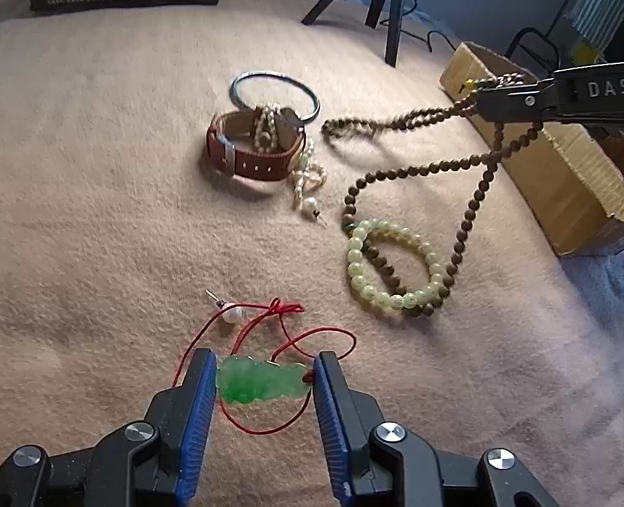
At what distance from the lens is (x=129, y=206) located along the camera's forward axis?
172mm

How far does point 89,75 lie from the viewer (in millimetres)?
228

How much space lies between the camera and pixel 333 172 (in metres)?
0.236

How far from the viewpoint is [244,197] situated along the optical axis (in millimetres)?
199

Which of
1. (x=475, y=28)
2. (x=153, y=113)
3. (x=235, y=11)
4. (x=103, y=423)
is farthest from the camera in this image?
(x=475, y=28)

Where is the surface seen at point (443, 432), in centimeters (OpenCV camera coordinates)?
(6.5, 8.3, 15.7)

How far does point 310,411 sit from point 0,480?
119 millimetres

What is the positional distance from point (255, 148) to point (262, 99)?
0.062m

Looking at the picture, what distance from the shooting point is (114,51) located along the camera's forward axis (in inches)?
10.10

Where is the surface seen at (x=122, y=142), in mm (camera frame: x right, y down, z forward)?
(-111, -68, 196)

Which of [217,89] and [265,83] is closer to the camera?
[217,89]

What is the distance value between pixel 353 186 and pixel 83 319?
0.171 metres

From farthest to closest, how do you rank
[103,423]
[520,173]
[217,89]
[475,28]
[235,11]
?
[475,28], [235,11], [520,173], [217,89], [103,423]

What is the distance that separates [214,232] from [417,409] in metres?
0.130

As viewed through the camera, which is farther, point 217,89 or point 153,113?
point 217,89

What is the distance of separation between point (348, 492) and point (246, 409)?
79 millimetres

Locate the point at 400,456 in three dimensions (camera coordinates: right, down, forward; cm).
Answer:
(2.0, 4.3, 7.1)

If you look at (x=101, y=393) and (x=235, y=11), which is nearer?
(x=101, y=393)

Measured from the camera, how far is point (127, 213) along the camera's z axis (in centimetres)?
17.0

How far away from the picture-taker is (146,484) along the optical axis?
0.058 m

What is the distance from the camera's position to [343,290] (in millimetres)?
185

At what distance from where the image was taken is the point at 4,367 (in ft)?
0.357

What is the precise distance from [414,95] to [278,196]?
23.5 centimetres
